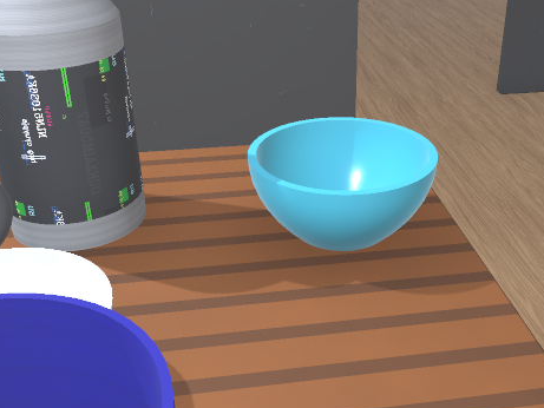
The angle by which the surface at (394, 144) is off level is 79°.
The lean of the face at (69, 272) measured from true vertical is 18°.
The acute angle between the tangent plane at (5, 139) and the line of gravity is 0°.
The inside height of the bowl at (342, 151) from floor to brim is 3.6 cm.
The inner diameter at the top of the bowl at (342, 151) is 8.3 cm.
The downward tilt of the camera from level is 28°.
